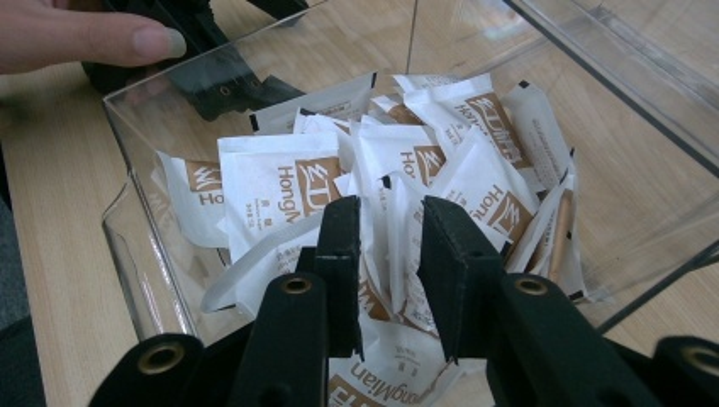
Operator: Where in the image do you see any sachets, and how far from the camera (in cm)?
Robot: <440, 170>, 16.0 centimeters
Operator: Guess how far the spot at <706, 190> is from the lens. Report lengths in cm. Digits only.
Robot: 21.5
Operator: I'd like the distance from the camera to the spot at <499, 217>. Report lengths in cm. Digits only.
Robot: 15.3
